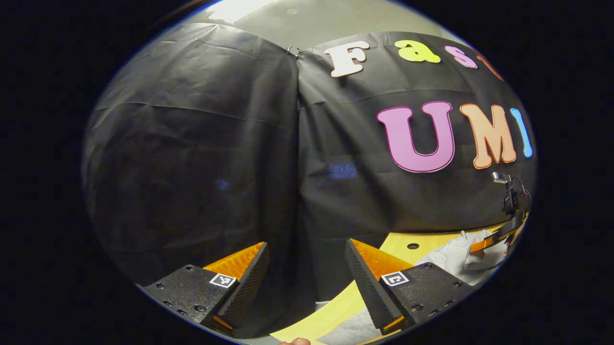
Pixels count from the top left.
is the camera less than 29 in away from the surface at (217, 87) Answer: Yes.
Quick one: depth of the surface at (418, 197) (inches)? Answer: 20.3 in.
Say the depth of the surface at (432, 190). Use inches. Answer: 18.7 in.
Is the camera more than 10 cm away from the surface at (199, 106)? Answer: Yes.
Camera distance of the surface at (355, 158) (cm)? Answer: 63.1 cm.
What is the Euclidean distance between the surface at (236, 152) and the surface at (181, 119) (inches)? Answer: 7.4 in.
